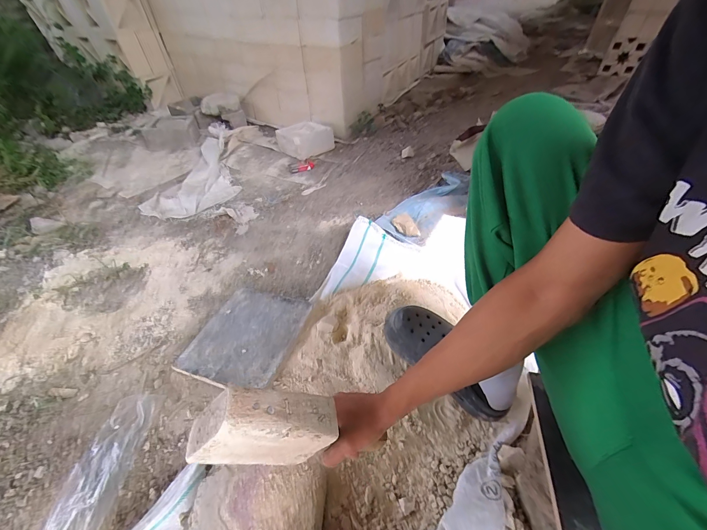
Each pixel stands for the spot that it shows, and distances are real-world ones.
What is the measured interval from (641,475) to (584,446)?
0.239ft

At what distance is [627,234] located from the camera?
0.254 meters

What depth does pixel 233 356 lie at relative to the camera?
0.657 m

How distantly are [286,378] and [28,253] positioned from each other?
0.940 m

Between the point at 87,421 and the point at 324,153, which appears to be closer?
the point at 87,421

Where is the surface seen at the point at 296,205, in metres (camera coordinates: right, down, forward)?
(-0.209, -0.219, 1.096)

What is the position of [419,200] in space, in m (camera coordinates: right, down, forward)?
(0.229, -0.224, 1.039)

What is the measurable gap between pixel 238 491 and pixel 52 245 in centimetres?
100.0

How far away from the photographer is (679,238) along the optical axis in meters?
0.222

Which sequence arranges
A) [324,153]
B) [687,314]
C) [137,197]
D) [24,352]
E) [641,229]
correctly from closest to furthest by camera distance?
[687,314], [641,229], [24,352], [137,197], [324,153]

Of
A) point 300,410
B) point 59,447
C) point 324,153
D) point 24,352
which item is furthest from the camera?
point 324,153

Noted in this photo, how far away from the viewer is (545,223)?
0.350m

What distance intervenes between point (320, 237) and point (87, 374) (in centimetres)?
65.6

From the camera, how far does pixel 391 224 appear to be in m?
1.003

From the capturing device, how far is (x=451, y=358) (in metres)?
0.370

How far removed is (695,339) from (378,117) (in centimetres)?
168.8

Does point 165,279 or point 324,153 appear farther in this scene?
point 324,153

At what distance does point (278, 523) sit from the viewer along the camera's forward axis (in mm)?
431

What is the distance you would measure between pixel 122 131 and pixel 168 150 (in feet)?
1.070

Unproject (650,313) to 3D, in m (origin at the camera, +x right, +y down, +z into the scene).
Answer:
(0.245, 0.040, 0.246)

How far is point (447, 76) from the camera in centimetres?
211.4

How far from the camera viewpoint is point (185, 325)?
2.429 ft

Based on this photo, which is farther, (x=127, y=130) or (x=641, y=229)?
(x=127, y=130)
